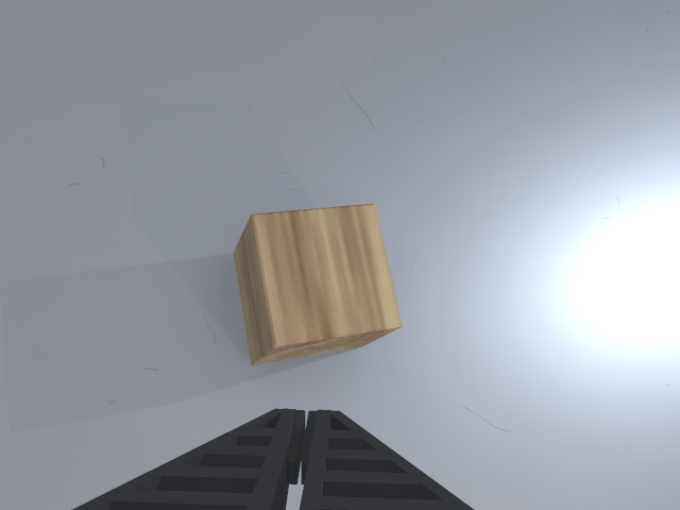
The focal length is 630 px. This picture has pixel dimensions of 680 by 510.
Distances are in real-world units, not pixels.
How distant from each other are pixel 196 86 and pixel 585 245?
0.735 ft

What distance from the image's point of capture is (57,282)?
26.4 cm

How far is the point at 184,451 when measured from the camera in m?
0.259

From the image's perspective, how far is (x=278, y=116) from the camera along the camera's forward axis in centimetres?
31.8

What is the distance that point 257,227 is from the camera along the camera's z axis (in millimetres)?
241

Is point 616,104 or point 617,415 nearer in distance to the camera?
point 617,415

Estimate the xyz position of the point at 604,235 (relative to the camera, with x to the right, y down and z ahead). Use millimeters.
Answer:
(149, -11, 356)

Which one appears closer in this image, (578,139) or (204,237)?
(204,237)

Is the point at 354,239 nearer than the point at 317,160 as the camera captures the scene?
Yes

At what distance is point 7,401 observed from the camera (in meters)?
0.246

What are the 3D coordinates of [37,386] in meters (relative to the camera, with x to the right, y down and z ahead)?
(-0.119, 0.052, 0.250)

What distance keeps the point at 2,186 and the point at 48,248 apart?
0.109 feet

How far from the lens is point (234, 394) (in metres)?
0.271

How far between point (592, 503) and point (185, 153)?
25.7 cm

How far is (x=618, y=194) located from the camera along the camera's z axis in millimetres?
368

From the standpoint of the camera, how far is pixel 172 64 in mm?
309

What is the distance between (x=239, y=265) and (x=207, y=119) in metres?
0.078
